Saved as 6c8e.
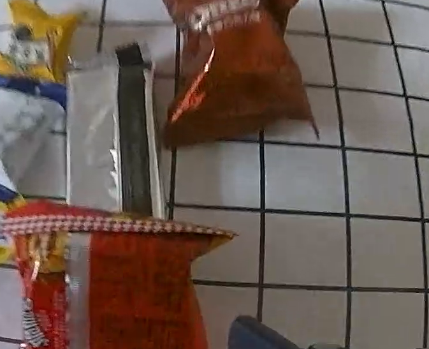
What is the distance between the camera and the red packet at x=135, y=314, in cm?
18.4 cm
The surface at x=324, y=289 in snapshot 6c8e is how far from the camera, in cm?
23.3 cm
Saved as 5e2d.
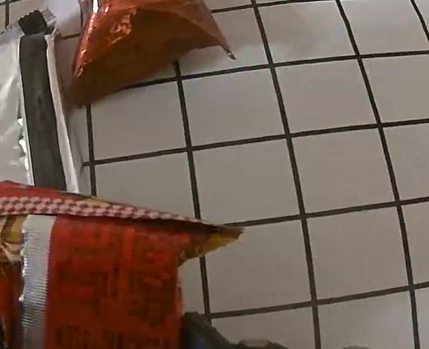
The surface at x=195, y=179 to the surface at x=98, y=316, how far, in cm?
10.7 cm
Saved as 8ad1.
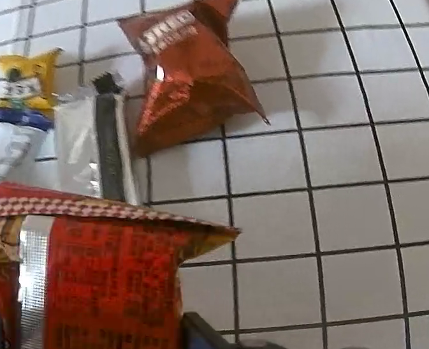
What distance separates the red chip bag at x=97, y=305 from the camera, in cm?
12.0 cm
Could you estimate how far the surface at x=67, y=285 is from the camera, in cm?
12.1 cm
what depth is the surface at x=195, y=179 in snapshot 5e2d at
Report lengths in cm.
21.9 cm
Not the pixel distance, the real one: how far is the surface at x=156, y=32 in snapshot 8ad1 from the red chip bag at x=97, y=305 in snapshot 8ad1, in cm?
19.0 cm
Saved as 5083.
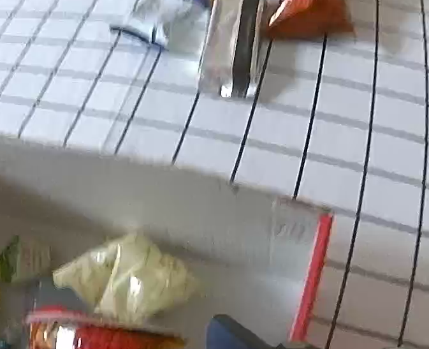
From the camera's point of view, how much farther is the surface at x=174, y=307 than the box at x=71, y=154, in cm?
5.8 cm
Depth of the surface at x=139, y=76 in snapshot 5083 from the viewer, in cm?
40.6 cm
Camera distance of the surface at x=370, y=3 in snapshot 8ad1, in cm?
32.7 cm
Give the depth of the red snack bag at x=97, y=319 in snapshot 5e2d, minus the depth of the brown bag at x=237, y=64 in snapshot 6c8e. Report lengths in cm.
-10.6 cm
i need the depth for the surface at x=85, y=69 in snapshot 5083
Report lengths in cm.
41.7 cm
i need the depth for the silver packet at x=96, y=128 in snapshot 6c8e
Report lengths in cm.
23.3 cm
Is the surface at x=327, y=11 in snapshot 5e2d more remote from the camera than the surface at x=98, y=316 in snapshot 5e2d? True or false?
true
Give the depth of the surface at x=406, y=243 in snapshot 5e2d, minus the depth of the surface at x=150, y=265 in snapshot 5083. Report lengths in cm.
-6.0 cm
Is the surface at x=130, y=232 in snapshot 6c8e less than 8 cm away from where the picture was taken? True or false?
false
